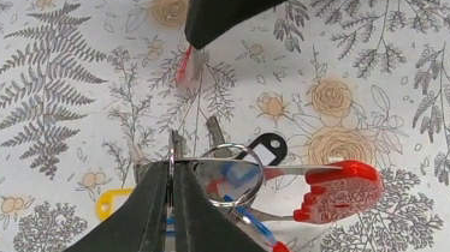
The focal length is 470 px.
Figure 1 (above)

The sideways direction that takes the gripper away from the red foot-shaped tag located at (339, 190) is left.
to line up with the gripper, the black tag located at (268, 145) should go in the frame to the left.
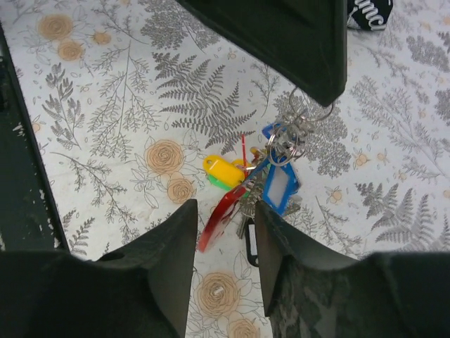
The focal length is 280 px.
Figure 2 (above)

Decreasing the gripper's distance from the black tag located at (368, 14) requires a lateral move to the right.
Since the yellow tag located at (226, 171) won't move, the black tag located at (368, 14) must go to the left in the image to meet it.
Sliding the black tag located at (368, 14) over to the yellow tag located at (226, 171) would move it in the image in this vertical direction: down.
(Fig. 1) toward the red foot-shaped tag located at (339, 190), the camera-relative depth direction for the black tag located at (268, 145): closer
